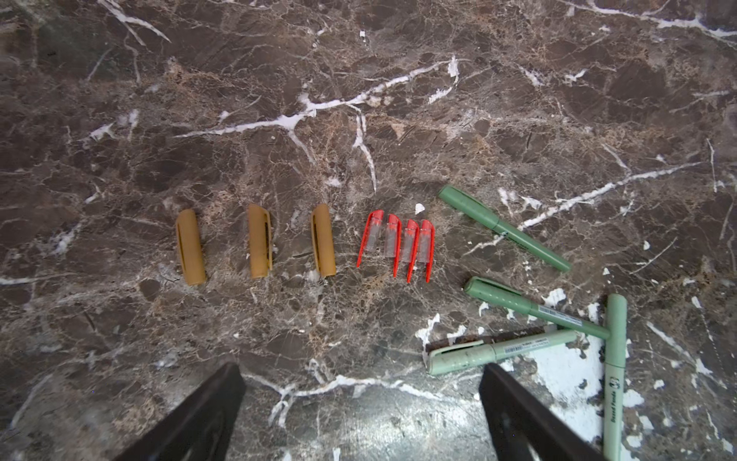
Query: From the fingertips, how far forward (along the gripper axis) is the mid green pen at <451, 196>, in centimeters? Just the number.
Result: 15.9
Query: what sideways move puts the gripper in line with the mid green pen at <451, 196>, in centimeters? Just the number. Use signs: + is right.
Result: 8.7
